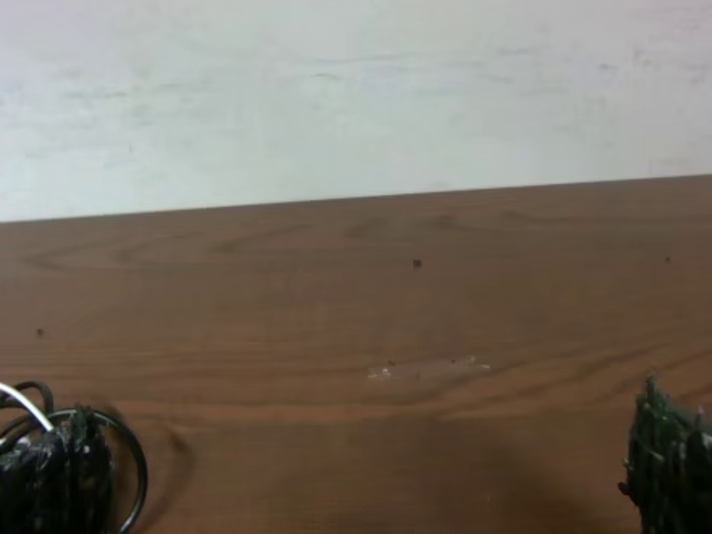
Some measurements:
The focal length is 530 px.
Report the depth value at the surface at (486,129). Answer in centimeters. Leave out the unit.
=> 57.4
In this picture, how far from the camera is the surface at (530,8), in centimeters? Leave out the unit.
=> 51.5
What is the distance between the camera and the surface at (244,150), in centimeters? Leave out the unit.
=> 58.2
Give me the direct distance from the surface at (530,8) to the surface at (341,337). Answer in centimeters. Leave out the unit.
=> 37.9
